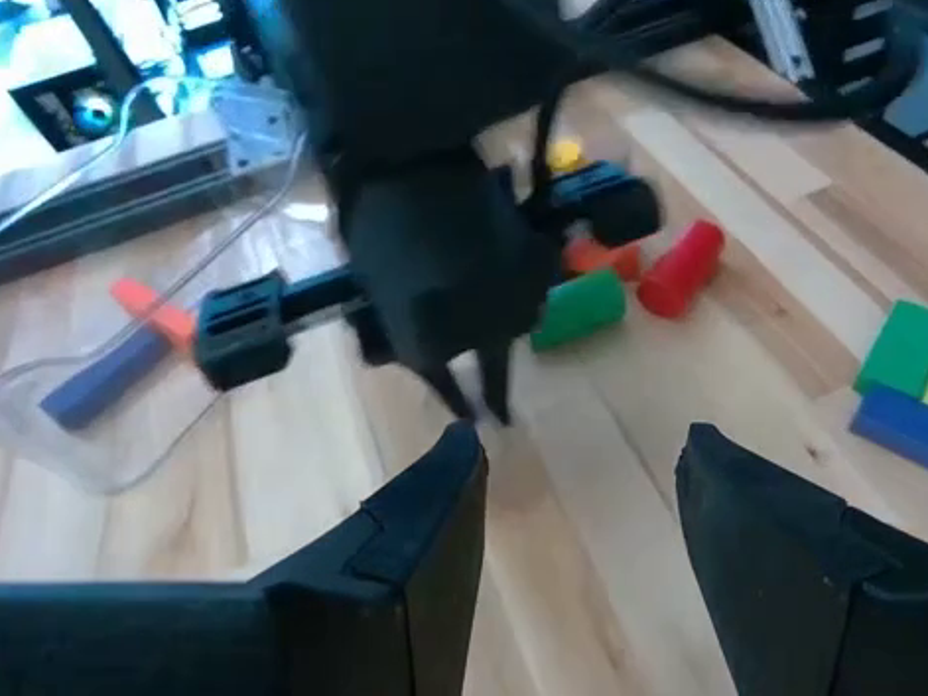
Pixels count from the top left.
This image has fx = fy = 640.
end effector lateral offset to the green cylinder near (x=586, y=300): 1 inch right.
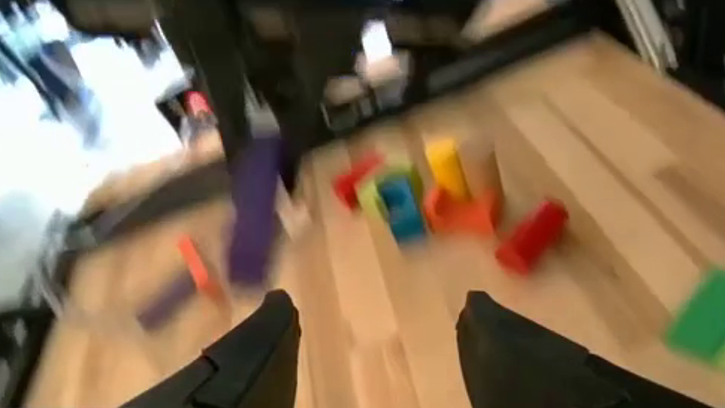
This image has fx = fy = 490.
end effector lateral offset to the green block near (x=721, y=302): 9 inches right.
